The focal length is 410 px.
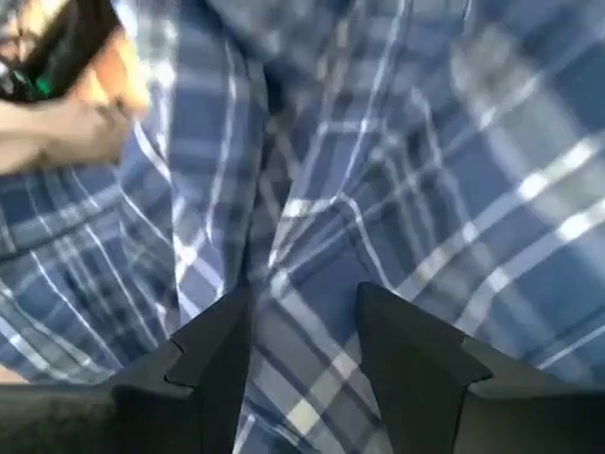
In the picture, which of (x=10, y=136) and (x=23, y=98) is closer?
(x=10, y=136)

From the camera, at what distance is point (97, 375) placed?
22.5 cm

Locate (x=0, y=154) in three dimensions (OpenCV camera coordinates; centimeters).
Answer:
(-22.3, -5.4, 28.4)

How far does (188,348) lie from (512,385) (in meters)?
0.049

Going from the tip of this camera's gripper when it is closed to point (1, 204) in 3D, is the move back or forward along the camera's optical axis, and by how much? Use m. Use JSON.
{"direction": "forward", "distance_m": 0.135}

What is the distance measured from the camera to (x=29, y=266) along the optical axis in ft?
0.810

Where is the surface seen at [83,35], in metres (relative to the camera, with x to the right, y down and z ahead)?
(-0.214, -0.187, 0.383)

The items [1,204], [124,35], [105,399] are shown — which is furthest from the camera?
[124,35]

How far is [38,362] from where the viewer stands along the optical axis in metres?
0.223

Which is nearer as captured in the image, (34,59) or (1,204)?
(1,204)

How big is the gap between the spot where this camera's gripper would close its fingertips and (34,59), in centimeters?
45.2

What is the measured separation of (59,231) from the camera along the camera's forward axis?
0.870 feet

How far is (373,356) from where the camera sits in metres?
0.096

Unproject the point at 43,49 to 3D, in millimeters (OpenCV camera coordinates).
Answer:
(-268, -184, 402)

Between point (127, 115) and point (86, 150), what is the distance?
0.048 m

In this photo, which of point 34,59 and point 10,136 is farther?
point 34,59

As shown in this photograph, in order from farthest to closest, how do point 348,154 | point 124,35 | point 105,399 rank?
point 124,35
point 348,154
point 105,399

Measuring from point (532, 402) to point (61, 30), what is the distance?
19.30 inches

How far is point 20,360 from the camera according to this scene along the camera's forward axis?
22.0cm

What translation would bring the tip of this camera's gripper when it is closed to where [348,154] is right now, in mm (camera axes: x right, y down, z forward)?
(14, -45, 36)

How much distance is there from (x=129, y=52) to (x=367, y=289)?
38.5 centimetres

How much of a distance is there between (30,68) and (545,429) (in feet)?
1.682

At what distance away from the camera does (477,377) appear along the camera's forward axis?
2.44 inches

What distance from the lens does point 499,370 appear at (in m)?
0.064

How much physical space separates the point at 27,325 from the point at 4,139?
14.7 centimetres

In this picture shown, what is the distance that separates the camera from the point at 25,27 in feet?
1.490
